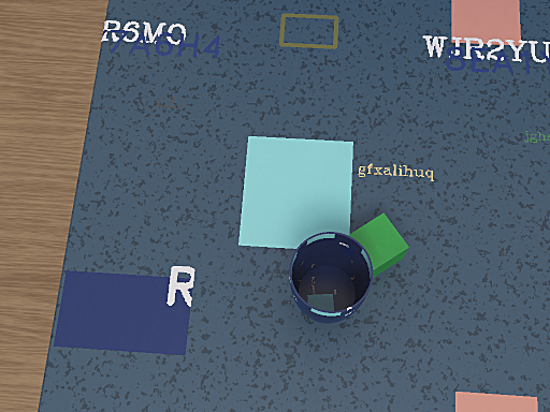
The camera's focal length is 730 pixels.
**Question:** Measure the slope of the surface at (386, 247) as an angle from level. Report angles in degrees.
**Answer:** 0°

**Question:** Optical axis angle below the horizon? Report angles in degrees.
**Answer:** 71°

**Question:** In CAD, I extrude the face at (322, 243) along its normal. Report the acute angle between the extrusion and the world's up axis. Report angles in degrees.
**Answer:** 89°

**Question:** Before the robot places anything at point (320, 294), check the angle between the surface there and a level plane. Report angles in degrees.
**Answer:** 0°

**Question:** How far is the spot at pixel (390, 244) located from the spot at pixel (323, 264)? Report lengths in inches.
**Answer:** 2.0 inches

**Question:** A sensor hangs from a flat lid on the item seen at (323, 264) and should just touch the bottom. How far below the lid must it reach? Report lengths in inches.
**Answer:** 2.4 inches

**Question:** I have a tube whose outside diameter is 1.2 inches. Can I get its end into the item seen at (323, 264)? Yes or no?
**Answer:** yes

